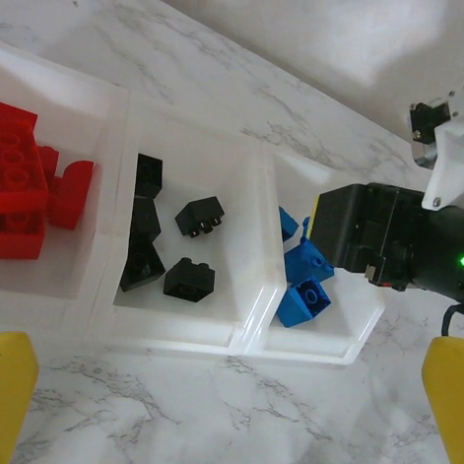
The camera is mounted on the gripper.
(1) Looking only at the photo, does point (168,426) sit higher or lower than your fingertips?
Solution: lower
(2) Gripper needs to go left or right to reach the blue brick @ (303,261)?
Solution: right
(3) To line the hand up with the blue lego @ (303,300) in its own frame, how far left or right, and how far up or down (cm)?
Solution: 6.6 right, 15.0 down
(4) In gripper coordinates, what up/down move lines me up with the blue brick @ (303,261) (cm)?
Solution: 13.5 down
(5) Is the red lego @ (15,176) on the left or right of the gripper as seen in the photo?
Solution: left
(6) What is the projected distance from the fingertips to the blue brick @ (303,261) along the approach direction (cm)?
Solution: 24.7
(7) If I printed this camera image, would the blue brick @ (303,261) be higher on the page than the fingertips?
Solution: yes
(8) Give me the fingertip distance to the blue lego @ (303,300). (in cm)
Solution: 26.3
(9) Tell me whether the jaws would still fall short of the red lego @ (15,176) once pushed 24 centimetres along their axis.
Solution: no
